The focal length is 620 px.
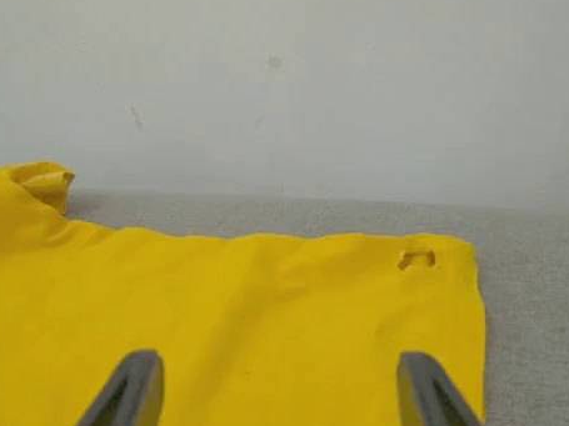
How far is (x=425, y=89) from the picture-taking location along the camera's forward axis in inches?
18.96

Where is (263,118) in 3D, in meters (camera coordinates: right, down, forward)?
(-0.016, -0.073, 0.518)

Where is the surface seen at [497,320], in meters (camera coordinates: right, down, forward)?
(0.100, 0.050, 0.285)

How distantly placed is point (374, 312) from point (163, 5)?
31.3 centimetres

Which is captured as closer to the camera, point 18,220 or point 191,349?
point 191,349

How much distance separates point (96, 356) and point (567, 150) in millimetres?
375

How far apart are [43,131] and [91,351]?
337 millimetres

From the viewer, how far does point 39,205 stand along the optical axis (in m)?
0.386

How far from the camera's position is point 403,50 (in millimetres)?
473

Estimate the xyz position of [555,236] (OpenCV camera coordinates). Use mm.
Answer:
(155, 14, 355)

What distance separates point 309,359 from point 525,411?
92 mm

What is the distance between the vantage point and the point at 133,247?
0.362 metres

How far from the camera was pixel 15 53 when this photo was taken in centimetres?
53.8

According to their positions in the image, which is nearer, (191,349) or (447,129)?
(191,349)

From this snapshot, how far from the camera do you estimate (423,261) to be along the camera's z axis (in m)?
0.324

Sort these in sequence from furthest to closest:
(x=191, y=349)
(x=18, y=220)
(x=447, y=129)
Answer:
1. (x=447, y=129)
2. (x=18, y=220)
3. (x=191, y=349)

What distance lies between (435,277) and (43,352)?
0.193 meters

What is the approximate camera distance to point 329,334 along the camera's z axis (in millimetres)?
278

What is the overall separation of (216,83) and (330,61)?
91 millimetres

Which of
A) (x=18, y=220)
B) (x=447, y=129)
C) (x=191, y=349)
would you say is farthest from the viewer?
(x=447, y=129)

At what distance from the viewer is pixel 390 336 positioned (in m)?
0.274

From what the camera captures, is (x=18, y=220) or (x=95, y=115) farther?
(x=95, y=115)

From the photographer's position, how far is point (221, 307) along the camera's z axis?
295mm
